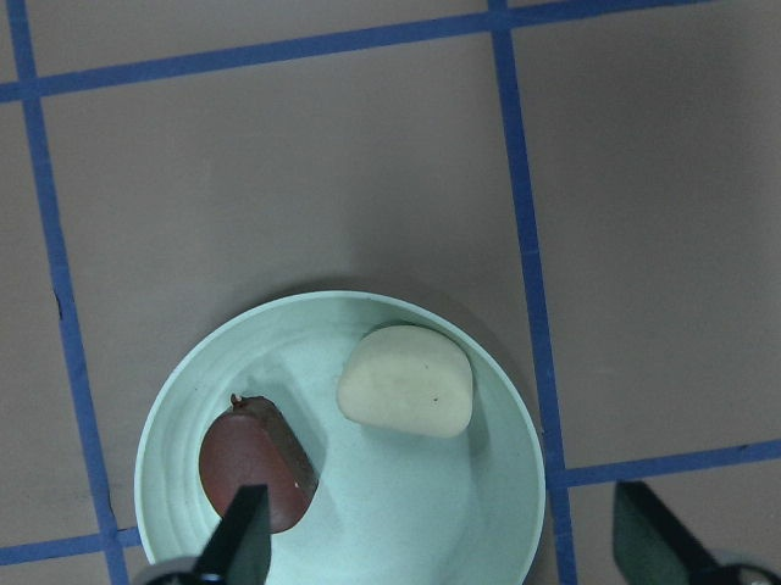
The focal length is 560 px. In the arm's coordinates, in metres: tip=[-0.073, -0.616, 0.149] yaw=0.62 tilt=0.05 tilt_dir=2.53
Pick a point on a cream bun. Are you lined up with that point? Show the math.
Cream bun: at (405, 379)
Going straight down, the gripper lands at: (425, 411)
Error right in the picture ≈ -0.009 m
Error up in the picture ≈ 0.014 m
Picture right, in the arm's axes = (cos(yaw), sin(yaw)) = (cos(0.62), sin(0.62)) = (0.814, 0.581)
Picture up, in the arm's axes = (-sin(yaw), cos(yaw)) = (-0.581, 0.814)
Move = error right × picture right + error up × picture up = -0.009 × (0.814, 0.581) + 0.014 × (-0.581, 0.814) = (-0.015, 0.006) m
Target = tip + move = (-0.073, -0.616) + (-0.015, 0.006) = (-0.088, -0.610) m
Distance to move = √((-0.015)² + 0.006²) = 0.016 m
Lined up (within 0.02 m)? 0.016 < 0.02, so yes
